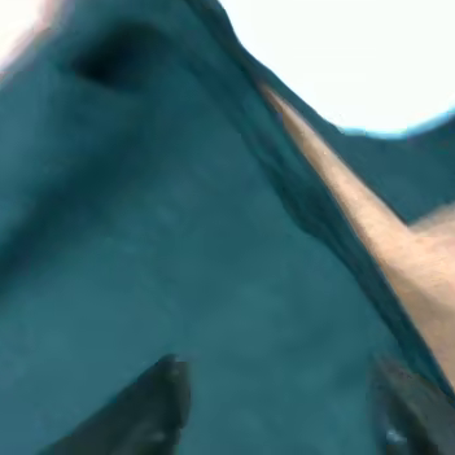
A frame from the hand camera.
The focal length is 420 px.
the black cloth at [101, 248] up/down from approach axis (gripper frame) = down 23 millimeters
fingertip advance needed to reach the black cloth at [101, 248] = 101 millimeters
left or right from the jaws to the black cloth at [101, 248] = left
